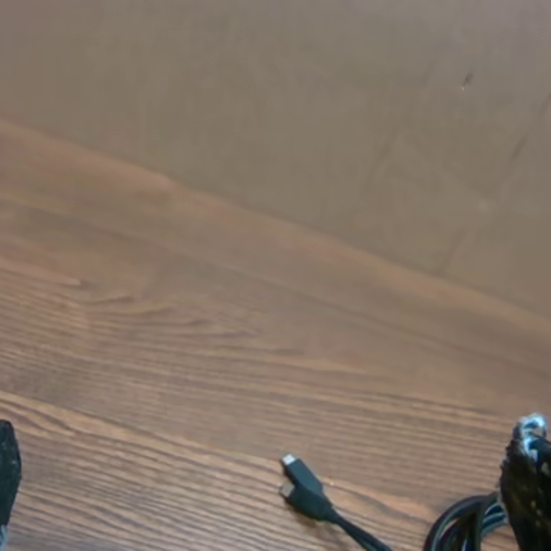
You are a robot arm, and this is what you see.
Is the gripper to the left or right of the coil at [461, 527] in the image?
a. right b. left
b.
The plug at [303, 485] right or left of gripper?
a. left b. right
b.
Quick question: up or down in the image to get the gripper closer to the plug at [303, 485]?
a. up b. down
b.
